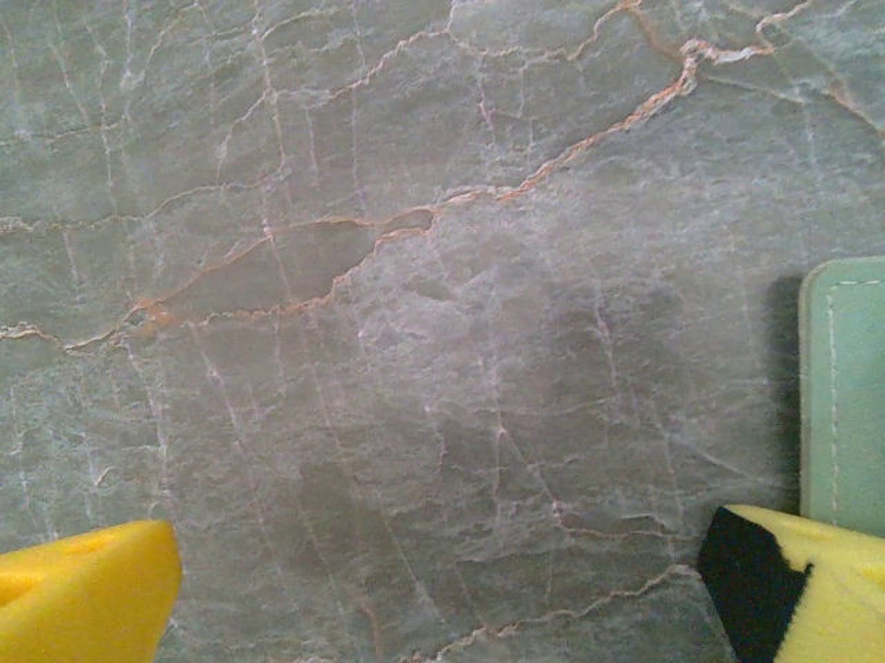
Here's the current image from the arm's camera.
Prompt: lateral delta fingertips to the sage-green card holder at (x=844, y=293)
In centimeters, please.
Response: right by 6.6

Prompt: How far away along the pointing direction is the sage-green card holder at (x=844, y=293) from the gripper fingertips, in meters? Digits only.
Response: 0.014

